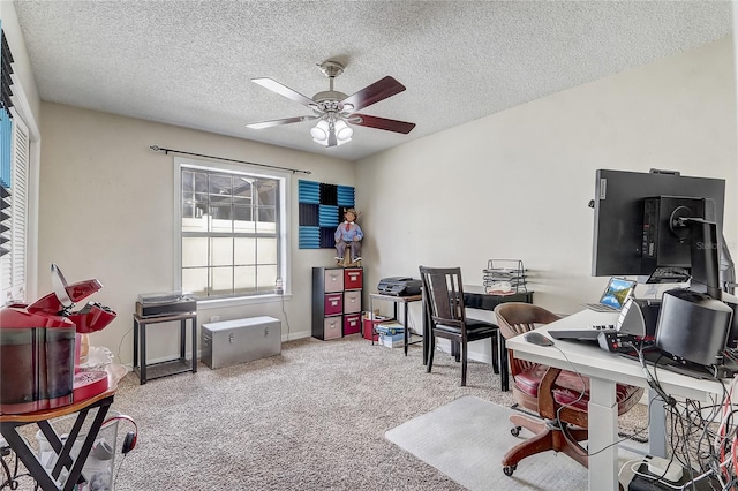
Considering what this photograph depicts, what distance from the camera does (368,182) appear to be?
5156 mm

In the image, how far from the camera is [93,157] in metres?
3.36

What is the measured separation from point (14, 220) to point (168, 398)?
1.68 meters

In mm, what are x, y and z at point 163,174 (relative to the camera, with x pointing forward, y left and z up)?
(3738, 2219, 765)

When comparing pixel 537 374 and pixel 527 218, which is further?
pixel 527 218

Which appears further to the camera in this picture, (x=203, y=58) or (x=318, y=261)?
(x=318, y=261)

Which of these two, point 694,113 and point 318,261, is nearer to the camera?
point 694,113

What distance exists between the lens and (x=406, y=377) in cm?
320

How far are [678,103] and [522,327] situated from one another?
200 cm

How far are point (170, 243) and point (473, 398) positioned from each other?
3396 mm

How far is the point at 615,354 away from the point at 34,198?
4.07 m

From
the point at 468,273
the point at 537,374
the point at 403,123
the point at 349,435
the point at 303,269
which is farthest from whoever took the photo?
the point at 303,269

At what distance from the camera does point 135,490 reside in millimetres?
1729

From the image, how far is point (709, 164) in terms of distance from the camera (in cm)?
236

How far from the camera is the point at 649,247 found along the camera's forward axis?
47.6 inches

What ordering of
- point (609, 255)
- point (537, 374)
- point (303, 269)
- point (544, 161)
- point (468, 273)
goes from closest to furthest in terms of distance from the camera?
point (609, 255) < point (537, 374) < point (544, 161) < point (468, 273) < point (303, 269)

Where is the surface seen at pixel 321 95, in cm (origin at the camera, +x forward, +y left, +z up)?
(237, 33, 103)

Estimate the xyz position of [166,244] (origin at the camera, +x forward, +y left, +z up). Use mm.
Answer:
(3756, 2192, 6)

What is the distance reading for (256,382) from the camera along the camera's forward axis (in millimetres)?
3143

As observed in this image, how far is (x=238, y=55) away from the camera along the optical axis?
2434mm

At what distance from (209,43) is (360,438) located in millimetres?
2737

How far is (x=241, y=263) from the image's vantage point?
4441 mm

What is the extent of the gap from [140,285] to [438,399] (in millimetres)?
3140
